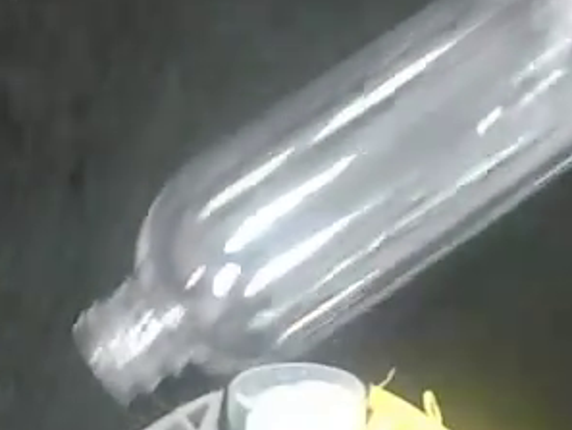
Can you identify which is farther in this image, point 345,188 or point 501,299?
point 501,299

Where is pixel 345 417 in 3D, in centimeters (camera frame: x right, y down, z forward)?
(0.8, 2.8, 11.7)

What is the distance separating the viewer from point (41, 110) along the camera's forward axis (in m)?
0.188

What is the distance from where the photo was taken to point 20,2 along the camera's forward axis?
18.7 centimetres

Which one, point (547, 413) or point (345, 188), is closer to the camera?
point (345, 188)

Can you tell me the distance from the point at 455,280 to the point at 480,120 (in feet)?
0.151

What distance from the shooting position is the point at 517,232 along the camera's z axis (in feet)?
0.671

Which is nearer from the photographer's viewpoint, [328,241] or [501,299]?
[328,241]

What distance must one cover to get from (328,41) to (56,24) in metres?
0.057

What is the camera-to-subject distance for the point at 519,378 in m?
0.205

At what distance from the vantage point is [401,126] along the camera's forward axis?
0.168 meters

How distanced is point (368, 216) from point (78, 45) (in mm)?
72

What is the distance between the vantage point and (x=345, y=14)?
0.649 feet

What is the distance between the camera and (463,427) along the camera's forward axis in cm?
20.2

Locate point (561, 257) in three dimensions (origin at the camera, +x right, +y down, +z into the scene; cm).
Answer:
(6.6, 1.0, 20.7)

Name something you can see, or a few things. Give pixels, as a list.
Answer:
- bare bottle [364, 201]

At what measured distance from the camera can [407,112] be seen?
0.554 ft

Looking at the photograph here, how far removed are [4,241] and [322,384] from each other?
0.094 m
